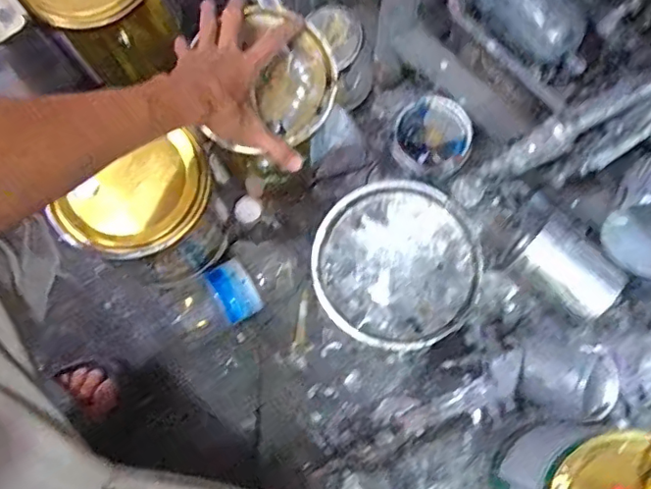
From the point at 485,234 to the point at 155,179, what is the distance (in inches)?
17.22

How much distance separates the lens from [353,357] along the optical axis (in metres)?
0.717

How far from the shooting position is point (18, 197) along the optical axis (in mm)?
354

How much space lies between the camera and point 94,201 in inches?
21.45

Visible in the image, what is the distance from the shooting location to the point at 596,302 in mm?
639

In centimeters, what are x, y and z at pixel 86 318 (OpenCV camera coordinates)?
(-30.8, 9.6, 71.1)

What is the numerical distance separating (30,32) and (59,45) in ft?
0.090

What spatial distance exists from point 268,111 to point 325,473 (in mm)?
432

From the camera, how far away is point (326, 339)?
28.45 inches

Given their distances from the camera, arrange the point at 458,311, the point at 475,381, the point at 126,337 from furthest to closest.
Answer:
the point at 126,337, the point at 475,381, the point at 458,311

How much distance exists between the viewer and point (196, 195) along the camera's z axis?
0.546 meters

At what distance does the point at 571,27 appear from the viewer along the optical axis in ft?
1.770

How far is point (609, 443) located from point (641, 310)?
0.275 m

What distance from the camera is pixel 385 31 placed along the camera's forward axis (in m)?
0.637

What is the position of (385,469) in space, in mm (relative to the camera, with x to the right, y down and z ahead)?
(74, 276, 677)

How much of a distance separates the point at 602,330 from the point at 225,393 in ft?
1.615

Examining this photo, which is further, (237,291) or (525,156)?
(237,291)

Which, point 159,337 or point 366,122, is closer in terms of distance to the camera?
point 159,337

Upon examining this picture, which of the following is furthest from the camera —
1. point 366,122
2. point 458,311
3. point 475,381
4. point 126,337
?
point 366,122

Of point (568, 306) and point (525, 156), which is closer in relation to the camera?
point (525, 156)

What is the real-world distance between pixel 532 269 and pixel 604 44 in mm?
257

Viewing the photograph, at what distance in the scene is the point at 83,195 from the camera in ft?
1.758

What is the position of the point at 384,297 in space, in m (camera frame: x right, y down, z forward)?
(0.056, 0.050, 0.523)
